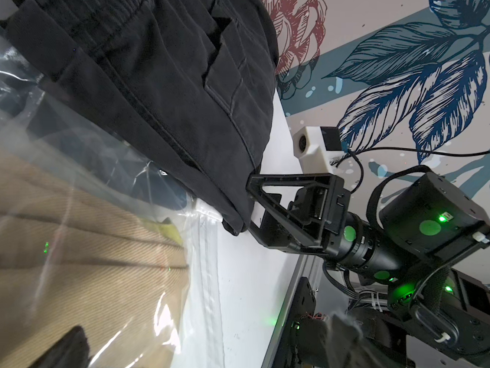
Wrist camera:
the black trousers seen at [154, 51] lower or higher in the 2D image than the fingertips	higher
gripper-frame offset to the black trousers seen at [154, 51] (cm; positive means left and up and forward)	3.7, 9.1, 13.1
